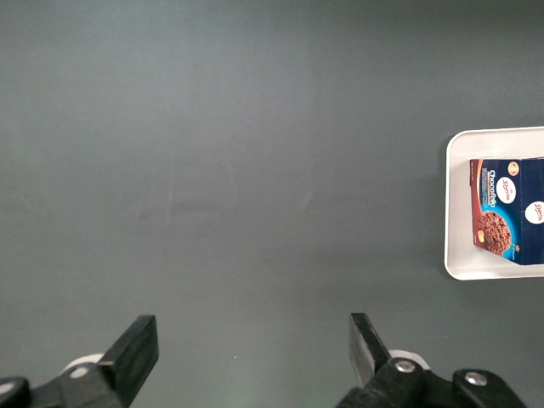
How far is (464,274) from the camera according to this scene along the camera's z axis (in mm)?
600

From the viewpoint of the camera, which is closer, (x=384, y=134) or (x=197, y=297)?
(x=384, y=134)

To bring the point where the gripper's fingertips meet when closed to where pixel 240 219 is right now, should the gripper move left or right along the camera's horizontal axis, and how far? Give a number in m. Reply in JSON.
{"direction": "left", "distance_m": 0.049}

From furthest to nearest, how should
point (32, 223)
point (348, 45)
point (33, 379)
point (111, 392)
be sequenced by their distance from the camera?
1. point (33, 379)
2. point (32, 223)
3. point (348, 45)
4. point (111, 392)

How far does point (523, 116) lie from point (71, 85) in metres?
0.78

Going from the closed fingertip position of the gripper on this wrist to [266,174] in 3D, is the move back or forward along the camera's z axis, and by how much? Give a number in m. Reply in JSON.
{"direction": "forward", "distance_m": 0.424}

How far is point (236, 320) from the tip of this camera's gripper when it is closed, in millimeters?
498

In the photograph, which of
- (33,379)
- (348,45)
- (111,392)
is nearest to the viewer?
(111,392)

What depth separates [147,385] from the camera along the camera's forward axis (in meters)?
0.66

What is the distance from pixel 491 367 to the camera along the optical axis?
2.068ft

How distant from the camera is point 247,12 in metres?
0.55

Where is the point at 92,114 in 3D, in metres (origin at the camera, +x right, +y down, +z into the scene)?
(-0.322, -0.167, 0.580)

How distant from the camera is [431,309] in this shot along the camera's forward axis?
61.7cm

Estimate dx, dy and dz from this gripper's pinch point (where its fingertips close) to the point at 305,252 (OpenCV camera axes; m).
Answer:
(0.069, 0.029, 0.443)

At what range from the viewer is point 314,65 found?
55.8 centimetres

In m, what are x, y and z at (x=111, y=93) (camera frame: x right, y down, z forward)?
(-0.285, -0.202, 0.573)

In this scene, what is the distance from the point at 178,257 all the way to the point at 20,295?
0.32 m

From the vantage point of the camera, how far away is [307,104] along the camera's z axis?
1.864 feet

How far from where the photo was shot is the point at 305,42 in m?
0.55

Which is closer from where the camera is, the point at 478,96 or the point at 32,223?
the point at 478,96

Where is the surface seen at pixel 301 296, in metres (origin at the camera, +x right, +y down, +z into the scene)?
(0.050, 0.165, 0.619)

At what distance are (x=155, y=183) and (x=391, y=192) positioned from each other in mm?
424

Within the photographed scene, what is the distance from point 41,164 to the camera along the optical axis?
595mm

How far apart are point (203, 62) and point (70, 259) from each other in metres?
0.44

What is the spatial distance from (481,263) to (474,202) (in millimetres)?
117

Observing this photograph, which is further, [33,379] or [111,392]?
[33,379]

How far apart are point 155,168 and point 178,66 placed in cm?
18.1
